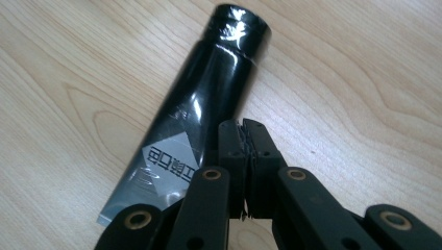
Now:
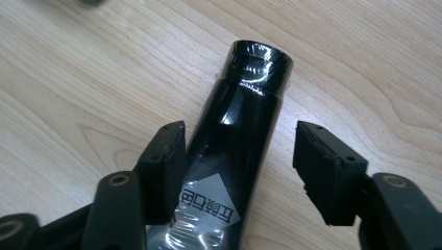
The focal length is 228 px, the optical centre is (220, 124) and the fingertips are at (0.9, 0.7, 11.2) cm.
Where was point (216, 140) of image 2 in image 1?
[186, 99]
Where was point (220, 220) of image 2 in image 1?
[183, 180]
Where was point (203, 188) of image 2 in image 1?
[170, 146]
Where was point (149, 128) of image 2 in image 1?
[130, 92]
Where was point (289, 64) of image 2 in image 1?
[266, 31]
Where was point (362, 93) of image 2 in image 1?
[346, 75]
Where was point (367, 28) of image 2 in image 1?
[357, 12]
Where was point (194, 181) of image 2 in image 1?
[162, 139]
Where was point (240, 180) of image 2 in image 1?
[207, 141]
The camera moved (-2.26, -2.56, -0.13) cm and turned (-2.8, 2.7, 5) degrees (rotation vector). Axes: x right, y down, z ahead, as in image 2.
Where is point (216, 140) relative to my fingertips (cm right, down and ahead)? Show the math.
Match in image 1: (186, 99)
Lens distortion: small
Without the rotation = (186, 99) rotated by (2.8, -2.7, -5) degrees = (172, 91)
Parallax in y = 91 - 140 = -49 px
Pixels from centre = 91 - 124 = -33 px
Depth = (focal length × move down - pixels from centre × move ahead) / parallax = (228 × (-2.56) - (-33) × (-0.13)) / (-49) = (-583.68 - 4.29) / (-49) = -587.97 / (-49) = 12.0 cm
Right of the camera = (x - centre x) × depth / focal length = (216 - 220) × 12.0 / 228 = -0.2 cm
Down from the camera = (y - centre y) × depth / focal length = (140 - 124) × 12.0 / 228 = 0.8 cm
From the fingertips = (right, down, depth) - fingertips = (-0.2, 0.8, 12.0) - (0.9, 0.7, 11.2) = (-1.1, 0.1, 0.8) cm
Between the fingers? maybe
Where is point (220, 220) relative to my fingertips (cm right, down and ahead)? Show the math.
Match in image 1: (183, 180)
Lens distortion: small
Without the rotation = (183, 180) rotated by (2.8, -2.7, -5) degrees = (177, 172)
Parallax in y = 172 - 220 = -48 px
Pixels from centre = 172 - 124 = 48 px
Depth = (focal length × move down - pixels from centre × move ahead) / parallax = (228 × (-2.56) - 48 × (-0.13)) / (-48) = (-583.68 - (-6.24)) / (-48) = -577.44 / (-48) = 12.0 cm
Right of the camera = (x - centre x) × depth / focal length = (220 - 220) × 12.0 / 228 = 0.0 cm
Down from the camera = (y - centre y) × depth / focal length = (220 - 124) × 12.0 / 228 = 5.1 cm
From the fingertips = (right, down, depth) - fingertips = (0.0, 5.1, 12.0) - (0.9, 0.7, 11.2) = (-0.9, 4.4, 0.8) cm
Between the fingers? no
